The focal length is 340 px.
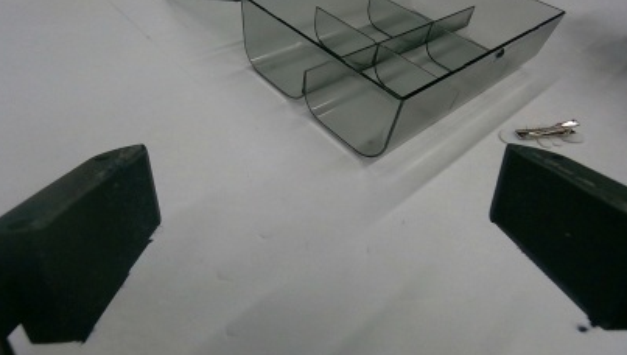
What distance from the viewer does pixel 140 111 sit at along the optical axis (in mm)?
187

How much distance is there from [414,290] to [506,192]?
75mm

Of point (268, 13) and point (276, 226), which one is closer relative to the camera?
point (276, 226)

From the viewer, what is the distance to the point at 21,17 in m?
0.234

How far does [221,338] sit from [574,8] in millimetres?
470

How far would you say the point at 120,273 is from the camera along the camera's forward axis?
0.066 metres

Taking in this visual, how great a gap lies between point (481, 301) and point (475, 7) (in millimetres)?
238

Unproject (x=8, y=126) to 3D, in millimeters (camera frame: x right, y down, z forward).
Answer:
(-155, -26, 168)

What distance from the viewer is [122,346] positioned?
112 millimetres

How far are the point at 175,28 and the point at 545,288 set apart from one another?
0.908 feet

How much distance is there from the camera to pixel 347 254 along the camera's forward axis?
0.145m

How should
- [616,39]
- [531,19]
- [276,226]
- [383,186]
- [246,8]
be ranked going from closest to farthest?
[276,226] < [383,186] < [246,8] < [531,19] < [616,39]

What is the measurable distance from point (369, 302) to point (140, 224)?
0.093m

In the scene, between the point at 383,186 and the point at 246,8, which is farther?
the point at 246,8

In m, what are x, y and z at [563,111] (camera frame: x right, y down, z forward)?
(0.174, -0.046, 0.236)

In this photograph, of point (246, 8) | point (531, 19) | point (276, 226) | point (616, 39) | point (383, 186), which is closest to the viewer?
point (276, 226)

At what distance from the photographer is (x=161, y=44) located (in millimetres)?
233

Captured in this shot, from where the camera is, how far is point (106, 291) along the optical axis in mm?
62

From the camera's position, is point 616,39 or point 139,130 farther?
point 616,39

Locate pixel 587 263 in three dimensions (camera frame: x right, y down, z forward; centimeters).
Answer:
(4.9, 1.6, 6.1)

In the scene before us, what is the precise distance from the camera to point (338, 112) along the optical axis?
0.180 m

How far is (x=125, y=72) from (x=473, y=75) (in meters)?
0.207

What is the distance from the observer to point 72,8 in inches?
9.86
